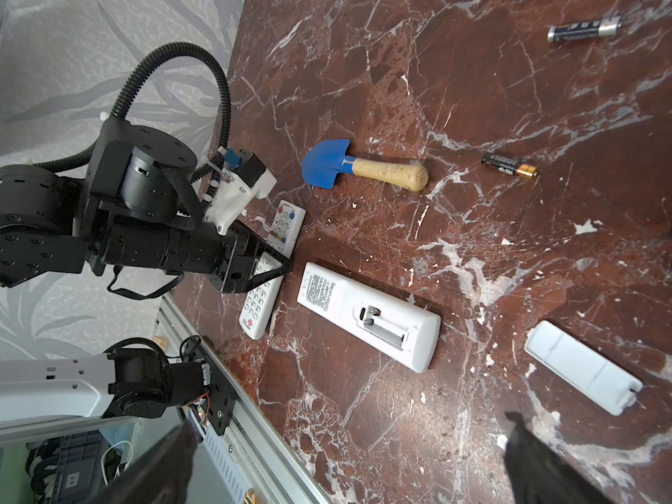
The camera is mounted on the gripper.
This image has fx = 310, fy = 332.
In camera coordinates, the spot at pixel (108, 211) has a depth of 275 millimetres.
Looking at the white cover at (582, 366) and the larger white remote at (369, 313), the one further back is the larger white remote.
The camera's distance to the spot at pixel (261, 360) is greater than its distance to the spot at pixel (48, 220) by 201 millimetres.
From where the picture was taken, the spot at pixel (130, 227) is about 296 millimetres away.
From the lens, the spot at pixel (82, 388) is about 403 millimetres away.
Straight-line distance, the white cover at (582, 366) to the spot at pixel (130, 227): 376 millimetres.
